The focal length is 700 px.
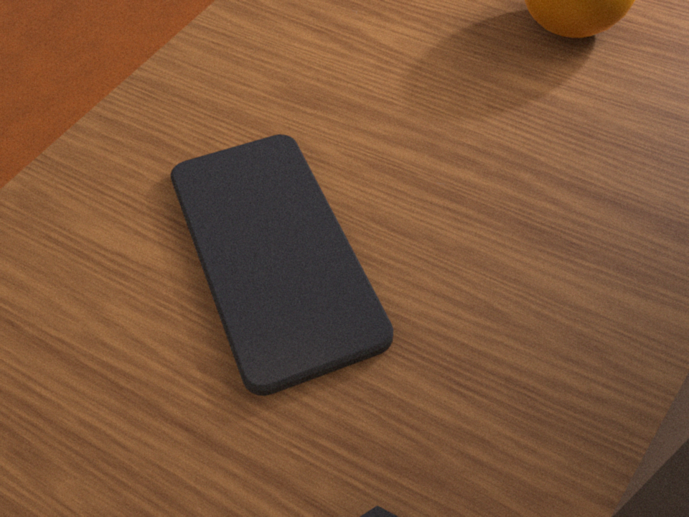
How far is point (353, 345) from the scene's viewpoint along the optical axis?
0.32 m

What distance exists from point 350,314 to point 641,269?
0.15 metres

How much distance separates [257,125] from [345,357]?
0.17 metres

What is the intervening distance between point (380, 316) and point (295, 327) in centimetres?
4.1

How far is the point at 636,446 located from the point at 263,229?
0.667 ft

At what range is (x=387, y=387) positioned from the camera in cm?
32.0

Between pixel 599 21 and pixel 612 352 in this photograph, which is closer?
pixel 612 352

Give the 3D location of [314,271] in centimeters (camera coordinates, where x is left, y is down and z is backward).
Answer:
(1.5, 0.7, -34.9)

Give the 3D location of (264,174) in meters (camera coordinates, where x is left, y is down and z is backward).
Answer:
(0.044, -0.047, -0.390)

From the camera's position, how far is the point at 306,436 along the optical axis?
1.006 ft

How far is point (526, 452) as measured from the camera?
0.30m

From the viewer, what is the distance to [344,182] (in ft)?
1.30

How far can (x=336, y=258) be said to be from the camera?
1.163 feet

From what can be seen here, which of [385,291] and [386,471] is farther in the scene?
[385,291]

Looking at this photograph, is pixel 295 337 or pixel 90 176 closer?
pixel 295 337

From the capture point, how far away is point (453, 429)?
1.010 ft

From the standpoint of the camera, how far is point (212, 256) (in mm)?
356
